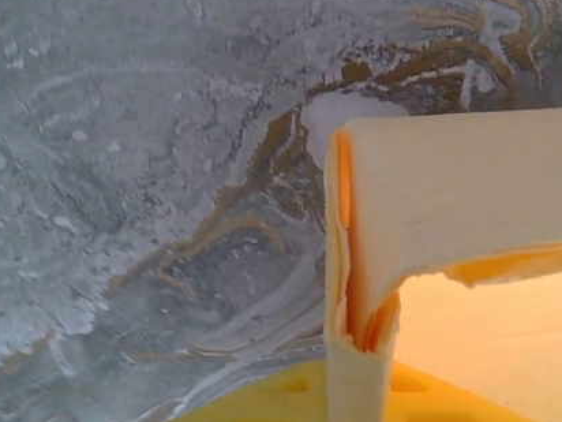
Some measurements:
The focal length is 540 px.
Which sits further from the lens, point (124, 172) or point (40, 391)? Return JSON. -> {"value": "point (40, 391)"}
Taking 9in as the threshold, is point (49, 81) beyond it from the camera? Return JSON. -> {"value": false}
Point (445, 411) — depth (inches)? Return JSON. -> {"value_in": 2.8}
